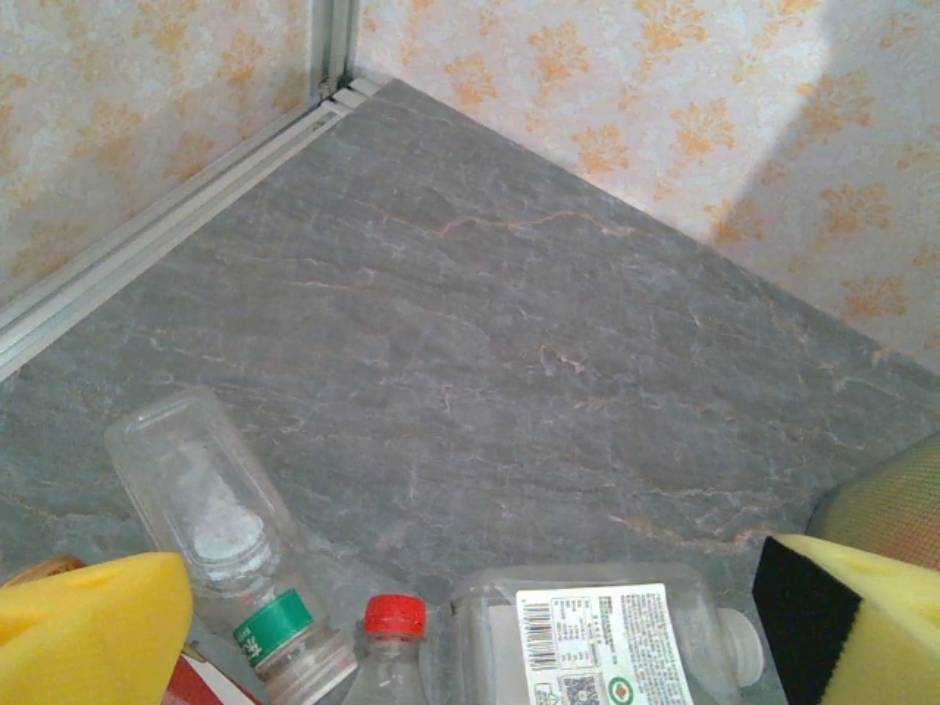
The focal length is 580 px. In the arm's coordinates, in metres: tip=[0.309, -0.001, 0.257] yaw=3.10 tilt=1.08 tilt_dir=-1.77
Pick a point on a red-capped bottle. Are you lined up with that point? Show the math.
Red-capped bottle: at (389, 676)
Going straight down, the gripper lands at: (342, 685)
Error right in the image ≈ 0.022 m
Error up in the image ≈ 0.005 m
Image right, in the arm's axes = (cos(yaw), sin(yaw)) = (cos(3.10), sin(3.10)) = (-0.999, 0.042)
Image up, in the arm's axes = (-sin(yaw), cos(yaw)) = (-0.042, -0.999)
Move = error right · image right + error up · image up = 0.022 · (-0.999, 0.042) + 0.005 · (-0.042, -0.999) = (-0.022, -0.004) m
Goal = tip + move = (0.309, -0.001) + (-0.022, -0.004) = (0.287, -0.005) m
Distance to move = √((-0.022)² + (-0.004)²) = 0.022 m
Lined up (within 0.02 m)? 0.022 ≥ 0.02, so no
